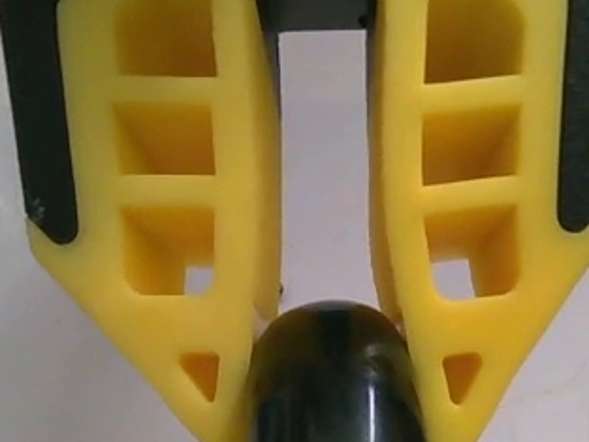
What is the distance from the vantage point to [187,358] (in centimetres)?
8.8

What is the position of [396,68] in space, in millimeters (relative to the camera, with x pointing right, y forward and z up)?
(11, 82, 16)

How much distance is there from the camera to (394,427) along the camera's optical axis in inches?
2.80

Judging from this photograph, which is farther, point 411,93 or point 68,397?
point 68,397

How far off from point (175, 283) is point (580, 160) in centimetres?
5.1

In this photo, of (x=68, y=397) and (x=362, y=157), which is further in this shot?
(x=362, y=157)

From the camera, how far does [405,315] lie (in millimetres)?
85

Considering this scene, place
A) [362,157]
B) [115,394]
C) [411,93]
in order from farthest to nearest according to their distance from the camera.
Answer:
[362,157], [115,394], [411,93]

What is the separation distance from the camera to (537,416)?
0.305 m

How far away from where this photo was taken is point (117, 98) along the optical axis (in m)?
0.083

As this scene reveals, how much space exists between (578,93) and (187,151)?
4.5cm

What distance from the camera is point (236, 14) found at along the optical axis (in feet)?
0.272

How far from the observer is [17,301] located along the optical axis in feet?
1.351

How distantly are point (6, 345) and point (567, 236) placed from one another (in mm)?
357

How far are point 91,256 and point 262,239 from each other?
1.9 cm

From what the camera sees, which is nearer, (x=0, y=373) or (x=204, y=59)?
(x=204, y=59)

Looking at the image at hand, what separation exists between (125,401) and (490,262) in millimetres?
284

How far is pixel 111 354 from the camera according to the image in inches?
14.55

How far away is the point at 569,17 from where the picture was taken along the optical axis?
0.080m

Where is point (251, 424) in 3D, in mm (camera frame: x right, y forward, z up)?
(-5, 78, -22)

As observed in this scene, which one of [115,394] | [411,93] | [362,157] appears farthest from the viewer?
[362,157]

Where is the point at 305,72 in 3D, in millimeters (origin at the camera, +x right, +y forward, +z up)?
(10, 584, 112)

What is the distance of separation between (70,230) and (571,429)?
26.9cm
